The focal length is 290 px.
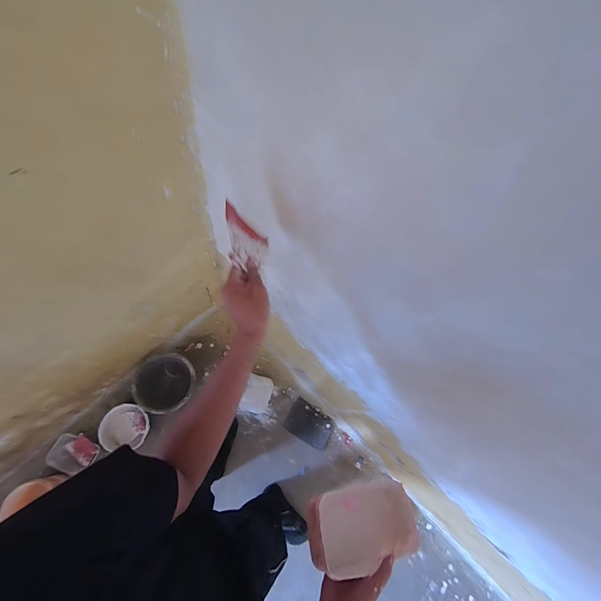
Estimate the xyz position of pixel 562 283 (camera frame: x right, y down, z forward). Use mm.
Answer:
(692, -46, 764)

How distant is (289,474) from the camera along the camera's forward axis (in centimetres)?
131.4

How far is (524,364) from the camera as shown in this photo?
0.789 metres

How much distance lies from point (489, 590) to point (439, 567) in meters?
0.284

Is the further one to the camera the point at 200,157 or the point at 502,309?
the point at 502,309

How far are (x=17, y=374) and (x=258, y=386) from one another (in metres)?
0.897

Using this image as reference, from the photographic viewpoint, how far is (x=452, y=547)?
1.337 metres

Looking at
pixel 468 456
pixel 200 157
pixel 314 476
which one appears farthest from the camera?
pixel 314 476

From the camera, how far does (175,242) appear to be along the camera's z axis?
0.773m

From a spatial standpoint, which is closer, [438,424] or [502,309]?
[502,309]

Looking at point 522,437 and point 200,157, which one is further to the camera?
point 522,437

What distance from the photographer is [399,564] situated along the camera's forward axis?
4.392ft

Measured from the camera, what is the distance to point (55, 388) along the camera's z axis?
0.901 metres

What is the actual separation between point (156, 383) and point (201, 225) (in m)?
0.778

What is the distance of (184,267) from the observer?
910 millimetres

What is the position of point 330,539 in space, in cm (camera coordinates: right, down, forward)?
(5.3, 41.7, 50.4)

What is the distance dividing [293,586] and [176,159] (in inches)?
63.95

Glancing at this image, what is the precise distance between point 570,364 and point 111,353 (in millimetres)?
1337

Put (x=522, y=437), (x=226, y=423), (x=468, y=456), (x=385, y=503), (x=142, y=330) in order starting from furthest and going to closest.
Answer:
(x=142, y=330)
(x=468, y=456)
(x=522, y=437)
(x=385, y=503)
(x=226, y=423)

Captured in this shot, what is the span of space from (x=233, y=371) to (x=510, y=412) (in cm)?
81.1

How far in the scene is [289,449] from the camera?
135.8cm

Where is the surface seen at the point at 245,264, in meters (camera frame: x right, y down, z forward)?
(-0.089, -0.059, 0.474)

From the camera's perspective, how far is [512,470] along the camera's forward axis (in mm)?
789
